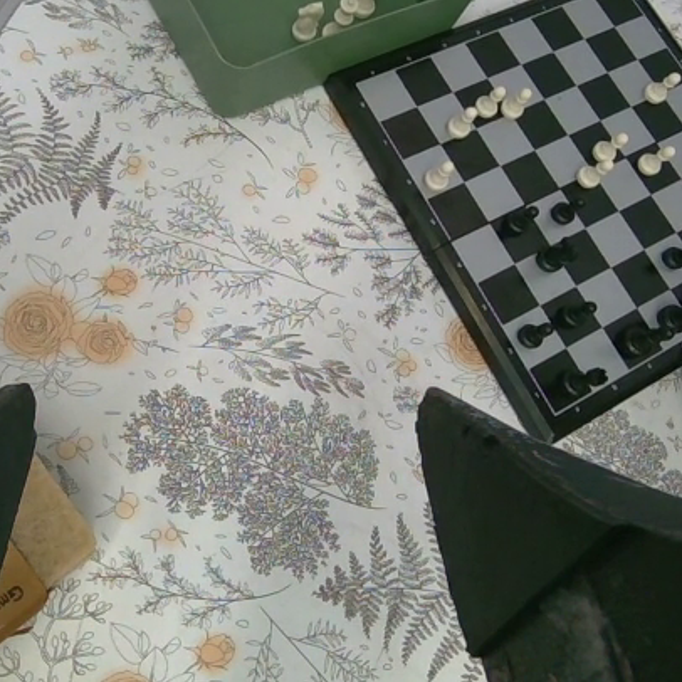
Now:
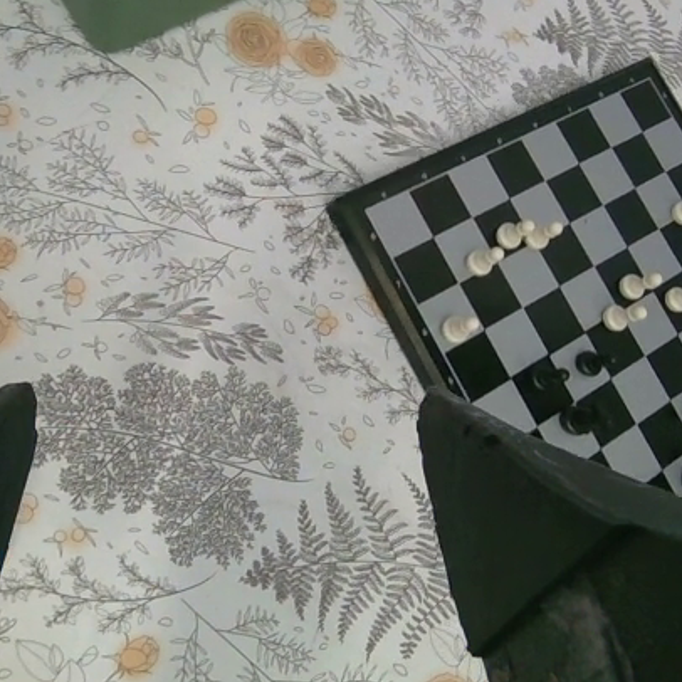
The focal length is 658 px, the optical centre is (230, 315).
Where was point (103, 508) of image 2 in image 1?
[194, 513]
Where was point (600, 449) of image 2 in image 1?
hidden
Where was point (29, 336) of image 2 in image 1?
[142, 356]
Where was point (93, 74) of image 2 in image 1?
[211, 135]
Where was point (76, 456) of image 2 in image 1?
[174, 464]
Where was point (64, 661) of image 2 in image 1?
[151, 647]
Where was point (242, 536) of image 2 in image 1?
[317, 553]
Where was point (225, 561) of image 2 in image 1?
[301, 575]
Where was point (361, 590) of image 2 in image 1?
[426, 618]
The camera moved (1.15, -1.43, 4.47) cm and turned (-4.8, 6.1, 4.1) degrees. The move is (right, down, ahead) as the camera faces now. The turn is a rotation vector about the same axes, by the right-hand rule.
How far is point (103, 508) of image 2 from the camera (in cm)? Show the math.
Same point in image 1: (194, 513)
Lens distortion: small
Without the rotation = (194, 513) rotated by (4.8, -6.1, -4.1) degrees = (137, 460)
Shift in y = 460 − 508 = -48 px
Pixels from centre = 460 − 315 = 145 px
Depth = (focal length × move down − pixels from centre × move ahead) ÷ shift = (658 × (-1.43) − 145 × 4.47) ÷ (-48) = (-940.94 − 648.15) ÷ (-48) = -1589.09 ÷ (-48) = 33.1 cm
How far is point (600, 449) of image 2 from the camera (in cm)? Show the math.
Same point in image 1: hidden, so can't triangulate
Depth by eye ≈ 39.2 cm
